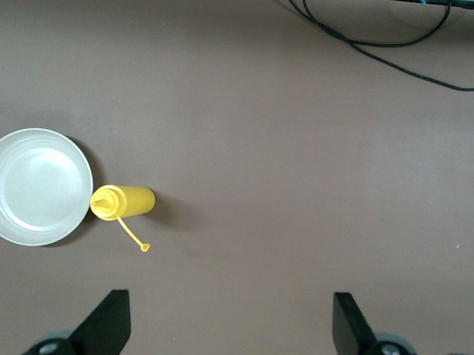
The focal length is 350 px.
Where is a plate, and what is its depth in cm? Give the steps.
Pixel: (34, 180)
Endpoints: (20, 244), (46, 129)
Size in the image = sqrt((46 - 20)^2 + (244 - 129)^2) = 118 px
Actual size: about 20.0 cm
Depth = focal length * actual size / size in the image = 350 * 20.0 / 118 = 59.3 cm
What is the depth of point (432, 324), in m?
0.588
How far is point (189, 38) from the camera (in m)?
0.611
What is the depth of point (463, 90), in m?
0.604
